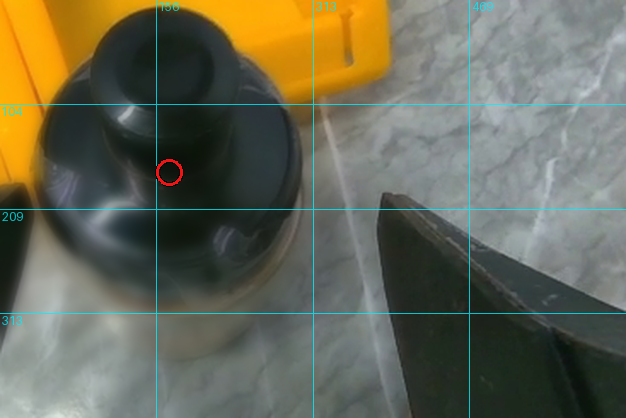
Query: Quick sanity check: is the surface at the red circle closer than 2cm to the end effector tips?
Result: No.
